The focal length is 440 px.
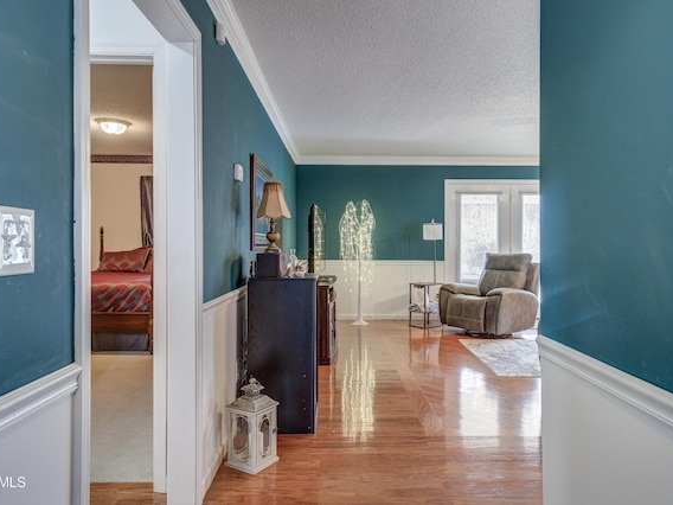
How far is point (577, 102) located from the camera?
126cm

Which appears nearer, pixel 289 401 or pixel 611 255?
pixel 611 255

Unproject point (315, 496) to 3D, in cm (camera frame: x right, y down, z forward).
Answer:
(-10, 115, 209)

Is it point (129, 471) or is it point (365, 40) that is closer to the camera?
point (129, 471)

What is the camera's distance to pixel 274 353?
9.06 feet

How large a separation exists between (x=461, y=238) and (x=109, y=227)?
5.58 metres

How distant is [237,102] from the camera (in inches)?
114

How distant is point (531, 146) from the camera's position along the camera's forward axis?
6.19 meters

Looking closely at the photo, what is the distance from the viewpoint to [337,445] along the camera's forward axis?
2623mm

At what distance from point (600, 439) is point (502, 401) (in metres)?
2.32

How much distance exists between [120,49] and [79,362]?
1.66 metres

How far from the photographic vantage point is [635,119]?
3.27 ft

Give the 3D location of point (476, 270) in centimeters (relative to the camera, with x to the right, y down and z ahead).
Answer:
(228, 30, 714)

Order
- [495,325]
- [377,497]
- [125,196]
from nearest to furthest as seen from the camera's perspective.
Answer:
[377,497] < [495,325] < [125,196]

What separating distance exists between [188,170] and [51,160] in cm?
106

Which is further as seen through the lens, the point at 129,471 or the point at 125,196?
the point at 125,196

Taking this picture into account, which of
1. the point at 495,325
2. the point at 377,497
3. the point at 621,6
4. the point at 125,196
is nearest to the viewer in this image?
the point at 621,6

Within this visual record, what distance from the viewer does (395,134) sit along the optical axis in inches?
217

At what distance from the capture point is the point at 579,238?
1259 millimetres

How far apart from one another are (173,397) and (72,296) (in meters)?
1.11

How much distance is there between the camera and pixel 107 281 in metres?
5.13

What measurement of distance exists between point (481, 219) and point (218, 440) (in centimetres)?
579

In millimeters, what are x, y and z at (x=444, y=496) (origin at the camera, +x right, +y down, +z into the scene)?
(509, 1141, 2062)
